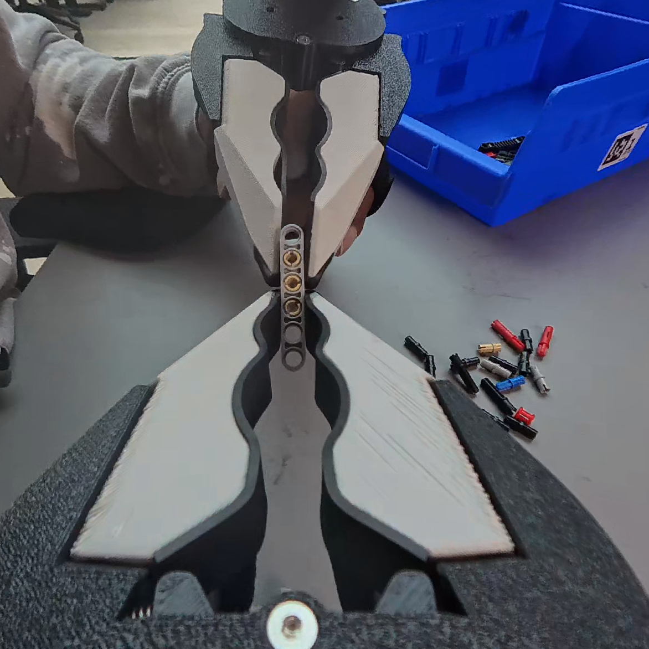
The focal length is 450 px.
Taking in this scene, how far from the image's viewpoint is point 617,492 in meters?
0.209

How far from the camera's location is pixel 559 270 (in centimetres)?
32.0

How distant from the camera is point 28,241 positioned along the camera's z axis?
13.35 inches

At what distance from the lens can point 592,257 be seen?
329 millimetres

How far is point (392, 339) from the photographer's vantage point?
0.894 ft

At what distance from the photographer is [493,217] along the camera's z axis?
13.55 inches

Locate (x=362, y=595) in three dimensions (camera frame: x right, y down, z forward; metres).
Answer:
(0.014, 0.107, 0.173)

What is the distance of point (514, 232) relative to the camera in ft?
1.151

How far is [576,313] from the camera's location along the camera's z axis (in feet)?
0.952

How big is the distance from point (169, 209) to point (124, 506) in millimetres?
319

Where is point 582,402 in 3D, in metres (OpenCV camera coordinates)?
(0.134, 0.042, 0.243)

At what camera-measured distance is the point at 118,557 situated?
6.0cm

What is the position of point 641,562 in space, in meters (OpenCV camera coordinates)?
(0.129, 0.099, 0.188)
